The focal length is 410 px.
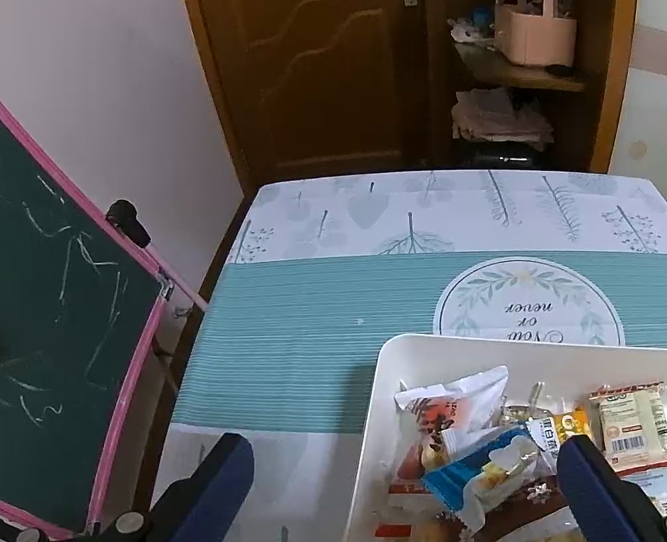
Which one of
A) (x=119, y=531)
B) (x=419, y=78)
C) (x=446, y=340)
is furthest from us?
(x=419, y=78)

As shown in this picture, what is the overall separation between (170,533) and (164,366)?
106.0 cm

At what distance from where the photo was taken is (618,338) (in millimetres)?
335

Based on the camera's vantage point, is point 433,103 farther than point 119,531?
Yes

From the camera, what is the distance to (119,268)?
65.1 centimetres

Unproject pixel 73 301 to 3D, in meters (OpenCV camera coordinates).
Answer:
(-0.418, 0.031, 0.554)

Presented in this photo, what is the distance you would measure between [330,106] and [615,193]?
121.7 cm

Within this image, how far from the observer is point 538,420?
0.789ft

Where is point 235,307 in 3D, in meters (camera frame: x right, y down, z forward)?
(-0.117, 0.040, 0.471)

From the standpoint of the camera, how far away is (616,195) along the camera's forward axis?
0.50 meters

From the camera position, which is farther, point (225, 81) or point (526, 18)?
point (225, 81)

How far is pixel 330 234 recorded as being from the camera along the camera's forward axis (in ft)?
1.75

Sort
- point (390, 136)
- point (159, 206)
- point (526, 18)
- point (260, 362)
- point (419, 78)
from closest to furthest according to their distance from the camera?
point (260, 362), point (526, 18), point (159, 206), point (419, 78), point (390, 136)

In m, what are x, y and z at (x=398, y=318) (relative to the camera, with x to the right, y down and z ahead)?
(0.067, 0.048, 0.411)

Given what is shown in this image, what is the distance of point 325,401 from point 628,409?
0.865 feet

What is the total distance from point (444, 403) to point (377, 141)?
1470 millimetres

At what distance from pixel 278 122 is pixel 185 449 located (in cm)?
146.3

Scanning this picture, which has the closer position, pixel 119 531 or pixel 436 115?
pixel 119 531

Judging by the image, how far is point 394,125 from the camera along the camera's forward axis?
154.0 centimetres

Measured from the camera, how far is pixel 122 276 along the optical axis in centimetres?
65.1

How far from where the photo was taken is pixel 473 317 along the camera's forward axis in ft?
1.29

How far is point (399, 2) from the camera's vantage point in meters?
1.19

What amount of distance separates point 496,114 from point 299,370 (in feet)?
3.63
